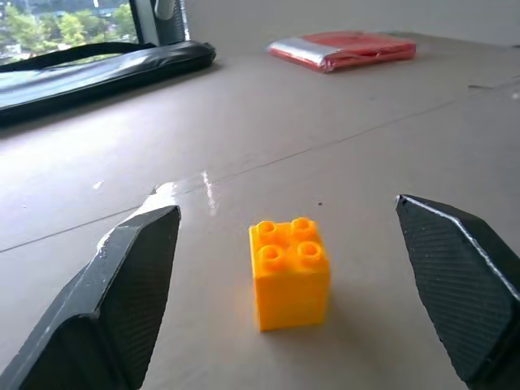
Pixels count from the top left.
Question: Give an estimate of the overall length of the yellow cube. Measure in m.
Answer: 0.045 meters

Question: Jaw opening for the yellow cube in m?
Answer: 0.029 meters

